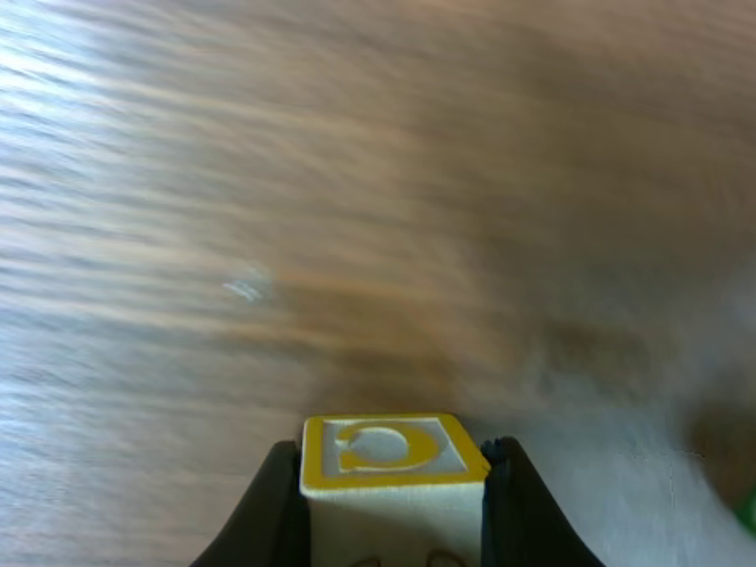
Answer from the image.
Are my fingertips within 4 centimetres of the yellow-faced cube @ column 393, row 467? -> Yes
